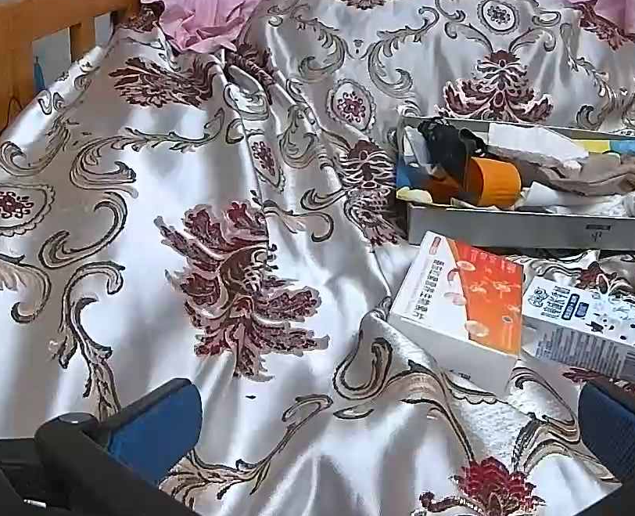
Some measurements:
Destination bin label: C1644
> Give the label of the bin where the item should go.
The item should go in the bin labelled C1644.
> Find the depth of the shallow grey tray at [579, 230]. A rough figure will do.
47 cm
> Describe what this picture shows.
Two printed cartons and an open box of mixed items lie on shiny, pale fabric with a dark red floral and scroll pattern, with blue-padded gripper jaws at the lower edges.
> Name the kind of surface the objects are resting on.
A shiny patterned fabric cover
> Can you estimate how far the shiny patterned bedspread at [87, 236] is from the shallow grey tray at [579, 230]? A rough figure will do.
39 cm
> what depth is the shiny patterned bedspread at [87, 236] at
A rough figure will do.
33 cm
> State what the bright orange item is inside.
The bright orange item is inside an open grey box of assorted things.
